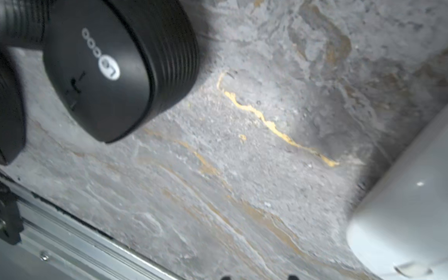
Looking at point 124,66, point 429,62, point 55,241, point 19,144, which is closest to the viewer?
point 429,62

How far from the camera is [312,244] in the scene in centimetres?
14.8

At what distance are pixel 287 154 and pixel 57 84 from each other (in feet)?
0.397

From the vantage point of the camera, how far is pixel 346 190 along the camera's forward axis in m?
0.125

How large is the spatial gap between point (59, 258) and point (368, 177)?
305 millimetres

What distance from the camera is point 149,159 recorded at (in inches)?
6.88

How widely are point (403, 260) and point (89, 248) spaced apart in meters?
0.255

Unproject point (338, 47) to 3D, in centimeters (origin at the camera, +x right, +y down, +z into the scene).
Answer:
(4.8, -3.6, 10.2)

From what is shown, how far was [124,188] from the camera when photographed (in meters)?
0.198

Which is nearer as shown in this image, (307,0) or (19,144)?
(307,0)

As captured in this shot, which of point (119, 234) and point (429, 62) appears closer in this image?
point (429, 62)

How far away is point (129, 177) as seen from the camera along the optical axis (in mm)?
190

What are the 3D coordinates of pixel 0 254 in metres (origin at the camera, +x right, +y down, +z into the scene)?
(-0.258, 0.127, 0.345)

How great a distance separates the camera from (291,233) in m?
0.152

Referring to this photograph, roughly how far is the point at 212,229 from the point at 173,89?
97 millimetres

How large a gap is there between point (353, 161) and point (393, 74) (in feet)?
0.135

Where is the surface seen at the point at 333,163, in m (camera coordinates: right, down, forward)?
(0.055, 0.011, 0.123)

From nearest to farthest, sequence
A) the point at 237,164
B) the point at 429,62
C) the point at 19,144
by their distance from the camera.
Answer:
the point at 429,62
the point at 237,164
the point at 19,144

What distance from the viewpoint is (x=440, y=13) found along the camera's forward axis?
0.271ft

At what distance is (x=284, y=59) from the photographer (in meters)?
0.113

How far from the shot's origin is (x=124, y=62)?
0.117 meters

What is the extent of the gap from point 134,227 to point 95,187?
4.0 cm

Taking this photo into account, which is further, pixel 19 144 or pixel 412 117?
pixel 19 144
